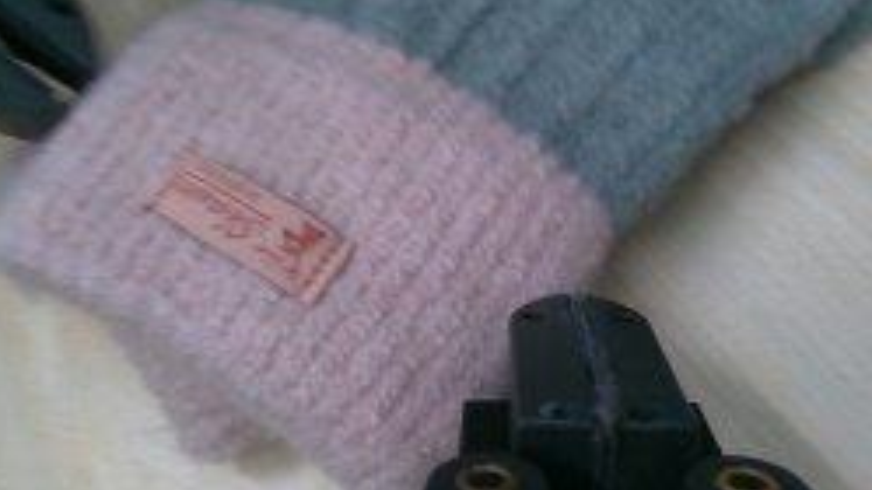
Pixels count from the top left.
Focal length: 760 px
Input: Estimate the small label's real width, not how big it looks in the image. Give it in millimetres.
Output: approx. 11 mm
